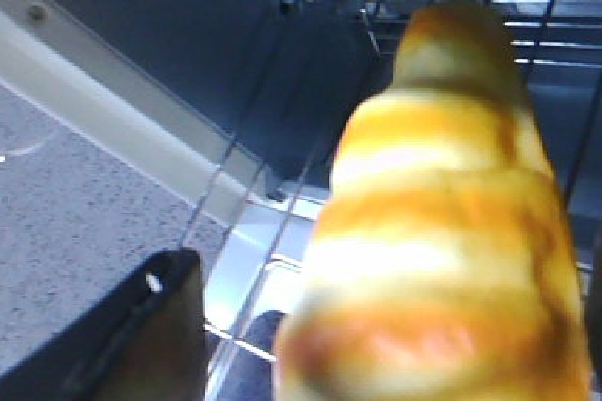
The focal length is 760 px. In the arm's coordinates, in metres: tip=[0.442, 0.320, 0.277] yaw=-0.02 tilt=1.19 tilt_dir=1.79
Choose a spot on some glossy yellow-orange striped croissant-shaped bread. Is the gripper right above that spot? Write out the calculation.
Glossy yellow-orange striped croissant-shaped bread: pixel (433, 364)
Spot straight below the gripper: (395, 301)
Error right in the picture: about 0.009 m
Error up in the picture: about -0.015 m
Picture right, in the arm's axes = (cos(yaw), sin(yaw)) = (cos(-0.02), sin(-0.02)) = (1.000, -0.020)
Picture up, in the arm's axes = (-sin(yaw), cos(yaw)) = (0.020, 1.000)
Move = error right * picture right + error up * picture up = 0.009 * (1.000, -0.020) + (-0.015) * (0.020, 1.000) = (0.009, -0.015) m
Goal = tip + move = (0.442, 0.320) + (0.009, -0.015) = (0.451, 0.305) m
Length of the move = sqrt(0.009^2 + (-0.015)^2) = 0.017 m
Lined up (within 0.02 m)? 0.017 < 0.02, so yes
